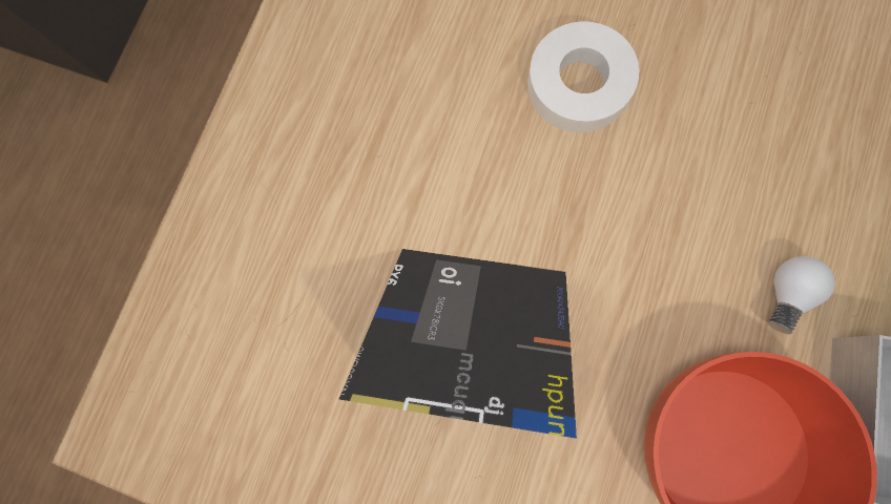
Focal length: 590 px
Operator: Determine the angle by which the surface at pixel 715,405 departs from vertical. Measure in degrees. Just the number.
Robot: 90
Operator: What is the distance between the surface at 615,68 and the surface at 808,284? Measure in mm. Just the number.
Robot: 173
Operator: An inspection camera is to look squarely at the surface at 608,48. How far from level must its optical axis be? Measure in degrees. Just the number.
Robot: 90
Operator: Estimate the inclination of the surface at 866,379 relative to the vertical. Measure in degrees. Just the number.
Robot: 0
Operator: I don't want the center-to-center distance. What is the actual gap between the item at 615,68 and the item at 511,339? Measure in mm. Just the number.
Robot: 94
